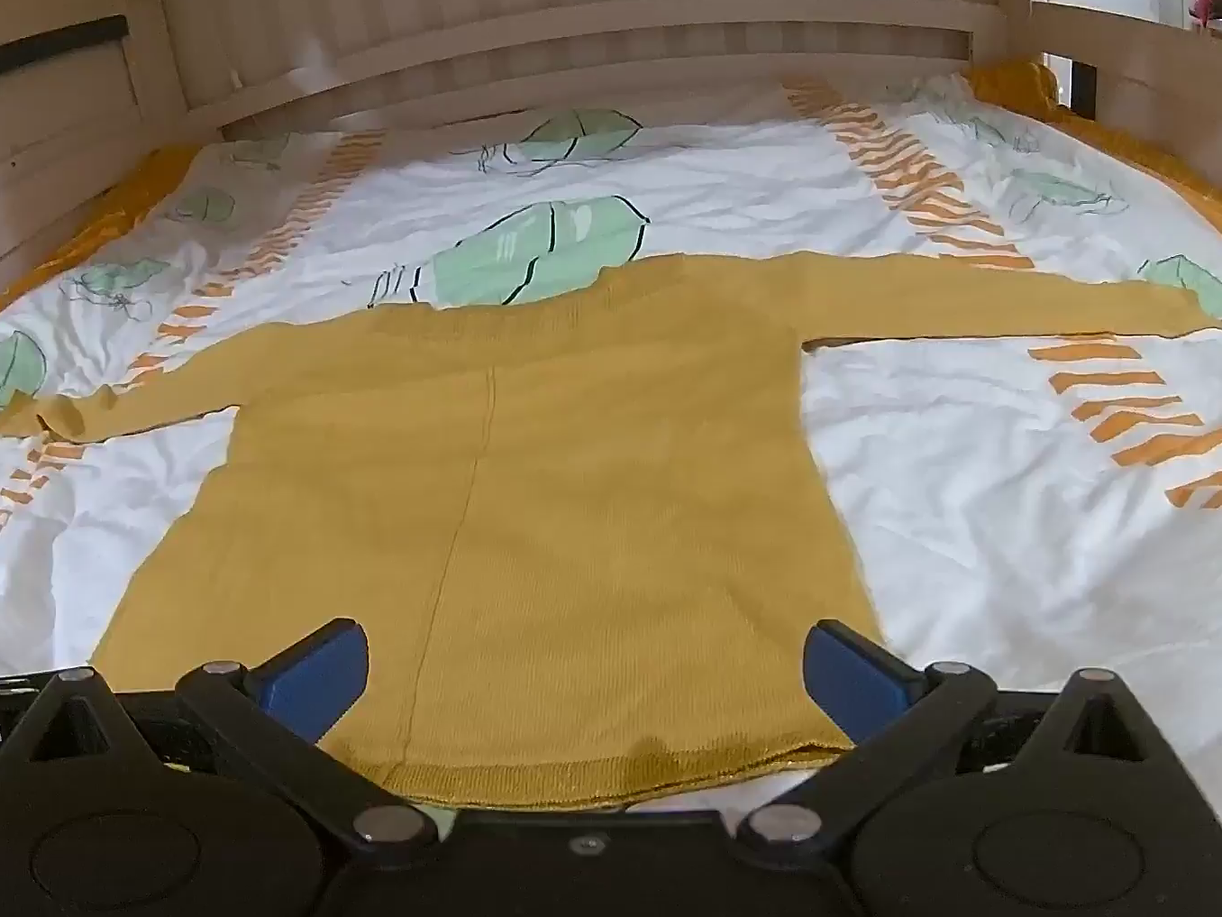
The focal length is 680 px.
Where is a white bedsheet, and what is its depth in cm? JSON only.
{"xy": [1025, 554], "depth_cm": 24.0}
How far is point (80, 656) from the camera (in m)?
0.288
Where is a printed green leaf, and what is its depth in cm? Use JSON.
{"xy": [549, 248], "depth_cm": 61.5}
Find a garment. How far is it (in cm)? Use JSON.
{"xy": [579, 533], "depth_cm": 30.3}
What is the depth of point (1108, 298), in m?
0.402
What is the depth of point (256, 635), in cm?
28.4
